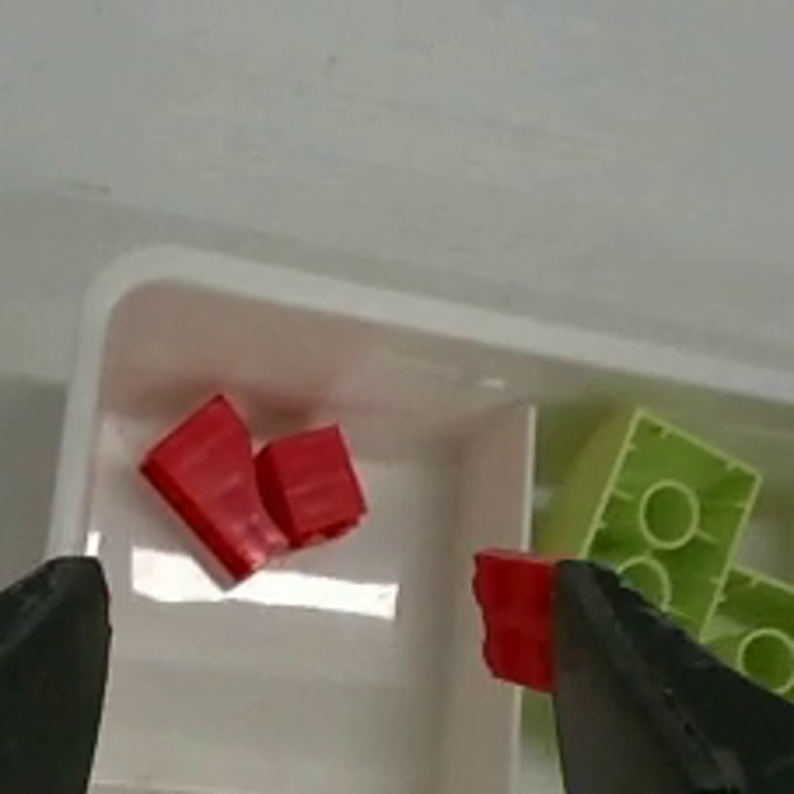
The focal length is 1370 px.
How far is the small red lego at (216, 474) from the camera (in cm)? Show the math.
Physical span ≈ 3.1 cm
Opposite edges: (179, 429), (279, 550)
Span in the image = √((279 − 179)² + (550 − 429)²) = 157 px
Distance from the camera = focal length × physical span / span in the image = 1370 × 3.1 / 157 = 27.1 cm
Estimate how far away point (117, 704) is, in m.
0.268
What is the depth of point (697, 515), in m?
0.264
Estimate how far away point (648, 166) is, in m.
0.345
